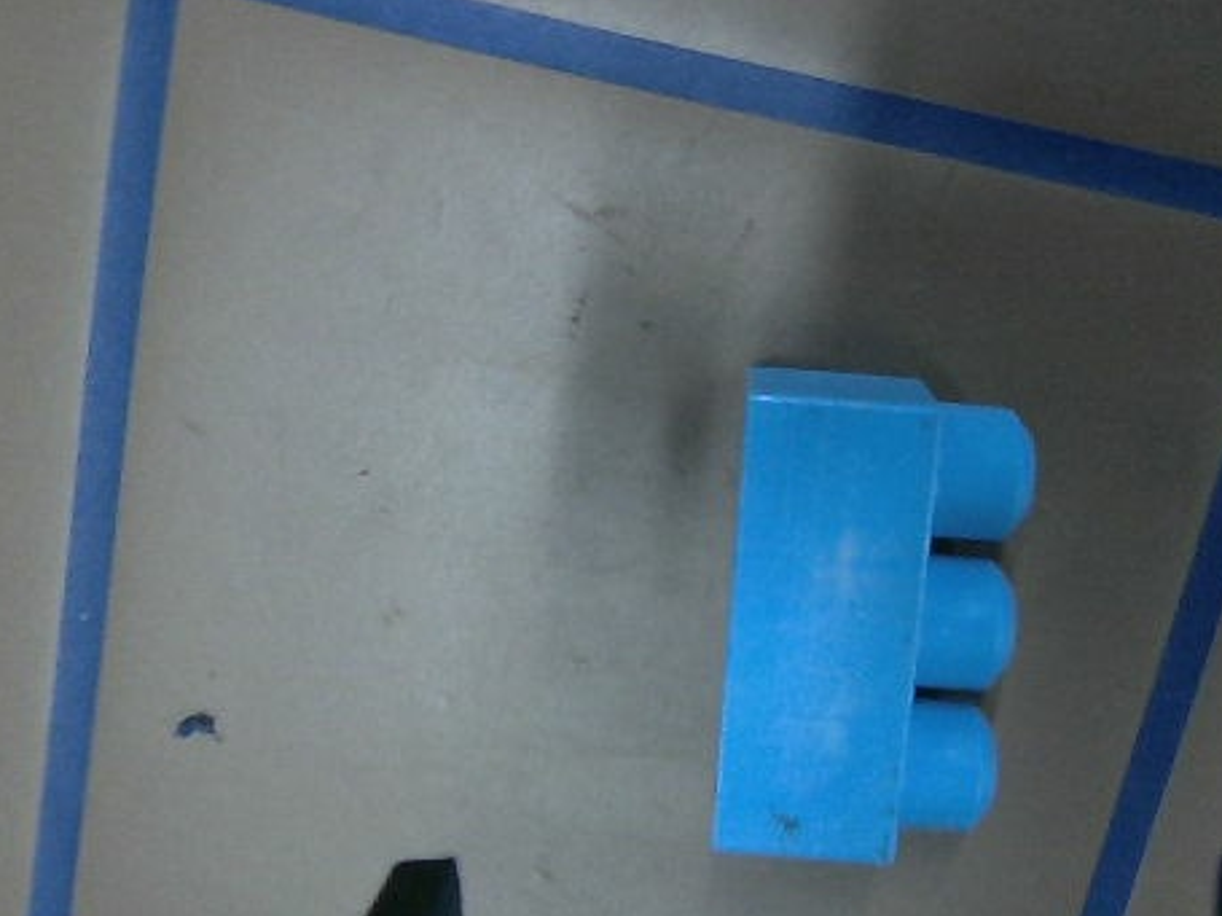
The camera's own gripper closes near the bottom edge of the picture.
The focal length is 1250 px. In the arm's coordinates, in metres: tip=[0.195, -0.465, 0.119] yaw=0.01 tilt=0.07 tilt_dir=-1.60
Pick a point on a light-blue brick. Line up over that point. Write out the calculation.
Light-blue brick: at (866, 616)
Going straight down, the gripper lands at: (819, 650)
Offset right in the picture ≈ 0.009 m
Offset up in the picture ≈ 0.007 m
Picture right, in the arm's axes = (cos(yaw), sin(yaw)) = (cos(0.01), sin(0.01)) = (1.000, 0.010)
Picture up, in the arm's axes = (-sin(yaw), cos(yaw)) = (-0.010, 1.000)
Move = offset right · picture right + offset up · picture up = 0.009 · (1.000, 0.010) + 0.007 · (-0.010, 1.000) = (0.009, 0.007) m
Target = tip + move = (0.195, -0.465) + (0.009, 0.007) = (0.204, -0.458) m
Distance to move = √(0.009² + 0.007²) = 0.011 m
Lined up to begin with (within 0.02 m)? 0.011 < 0.02, so yes
